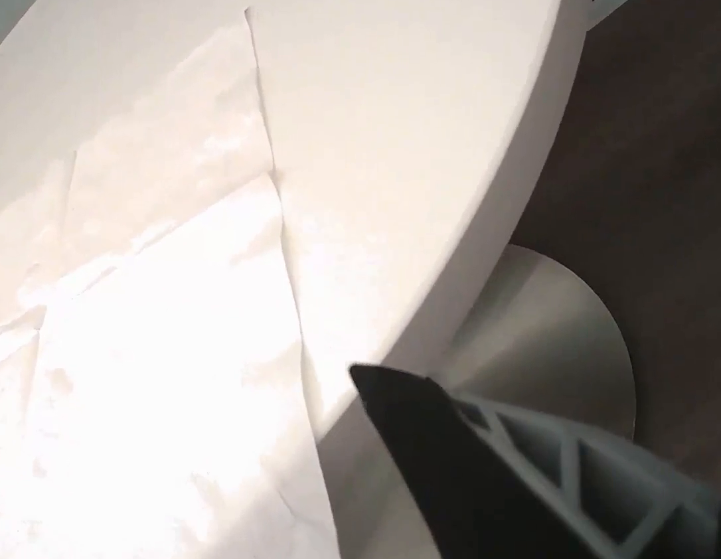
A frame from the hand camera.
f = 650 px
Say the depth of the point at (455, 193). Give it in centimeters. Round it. 22 cm
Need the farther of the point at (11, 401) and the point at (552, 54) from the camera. the point at (11, 401)
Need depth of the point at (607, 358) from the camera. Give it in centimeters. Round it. 94 cm
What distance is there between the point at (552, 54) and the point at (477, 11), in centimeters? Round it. 4 cm
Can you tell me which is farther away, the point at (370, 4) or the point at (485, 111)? the point at (370, 4)
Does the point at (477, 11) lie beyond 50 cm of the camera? no
